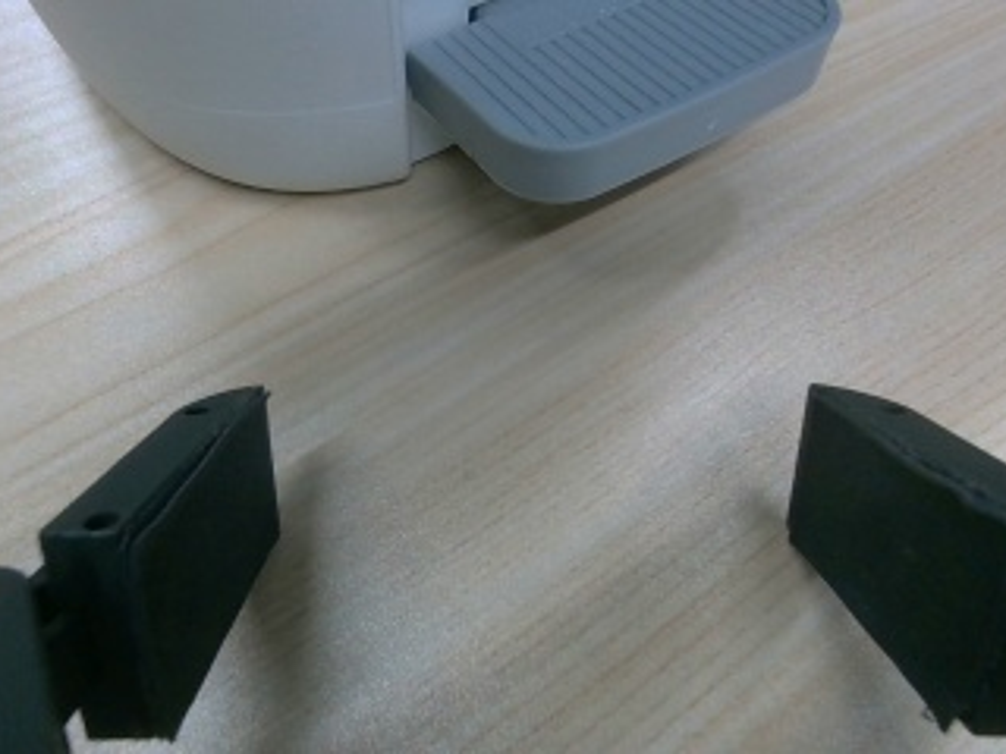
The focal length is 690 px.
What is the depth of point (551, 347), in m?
0.123
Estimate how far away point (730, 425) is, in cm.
11.6
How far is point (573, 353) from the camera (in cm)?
12.2
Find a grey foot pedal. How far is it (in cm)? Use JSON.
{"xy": [617, 86], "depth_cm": 10.8}
